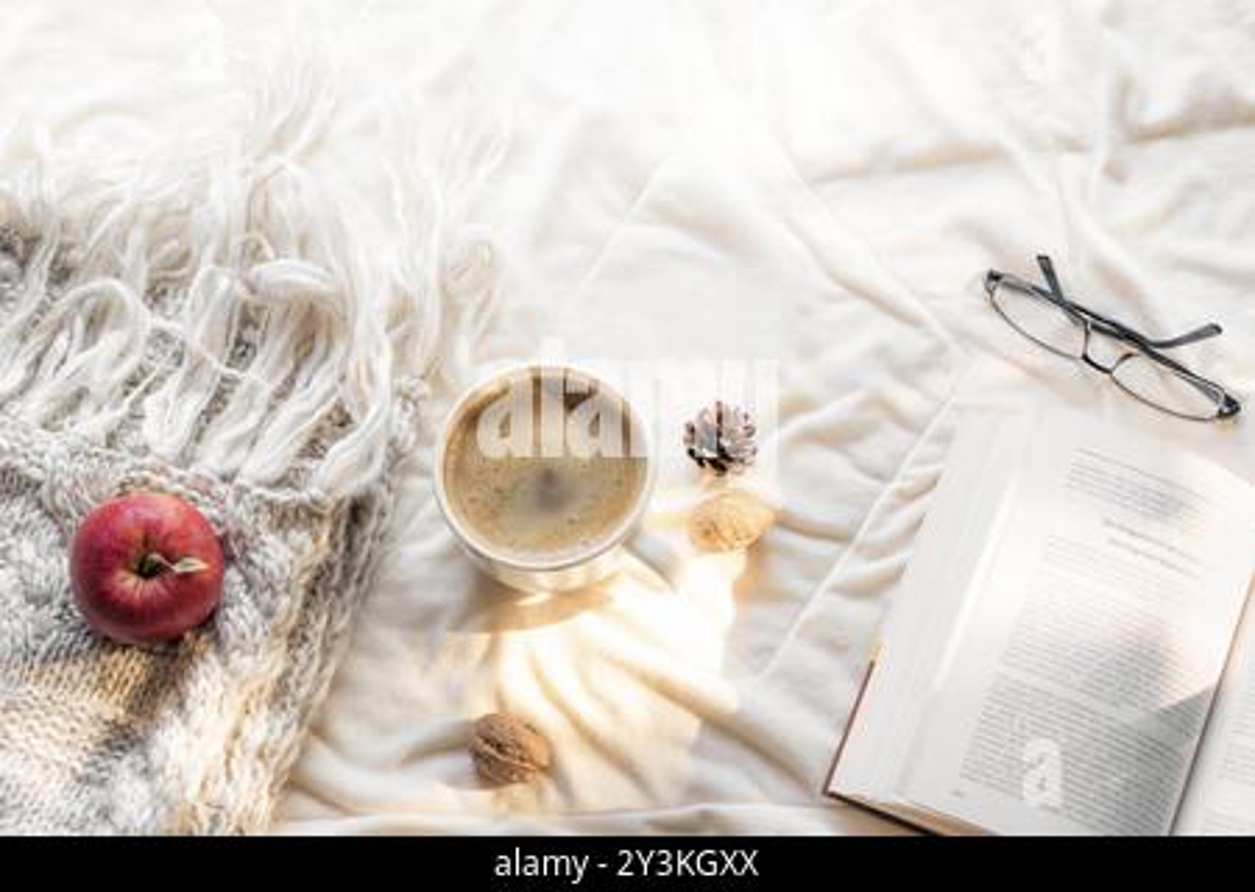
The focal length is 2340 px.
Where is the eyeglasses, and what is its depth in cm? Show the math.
Location: (1122, 347)
Opposite edges: (985, 280), (1236, 413)
Size in the image = √((1236 − 985)² + (413 − 280)²) = 284 px
Actual size ≈ 13.6 cm
Distance = focal length × actual size ÷ size in the image = 2340 × 13.6 ÷ 284 = 112.1 cm
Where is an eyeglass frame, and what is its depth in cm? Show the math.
Location: (1116, 335)
Opposite edges: (985, 274), (1239, 405)
Size in the image = √((1239 − 985)² + (405 − 274)²) = 286 px
Actual size ≈ 13.6 cm
Distance = focal length × actual size ÷ size in the image = 2340 × 13.6 ÷ 286 = 111.3 cm
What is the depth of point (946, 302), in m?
1.131
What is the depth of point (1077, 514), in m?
1.057
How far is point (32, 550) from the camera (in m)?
1.069
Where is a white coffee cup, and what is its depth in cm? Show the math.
Location: (545, 564)
Opposite edges: (503, 372), (578, 586)
Size in the image = √((578 − 503)² + (586 − 372)²) = 227 px
Actual size ≈ 10.1 cm
Distance = focal length × actual size ÷ size in the image = 2340 × 10.1 ÷ 227 = 104.1 cm
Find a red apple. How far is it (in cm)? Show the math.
Location: (146, 570)
Opposite edges: (71, 575), (221, 561)
Size in the image = √((221 − 71)² + (575 − 561)²) = 151 px
Actual size ≈ 6.7 cm
Distance = focal length × actual size ÷ size in the image = 2340 × 6.7 ÷ 151 = 103.8 cm
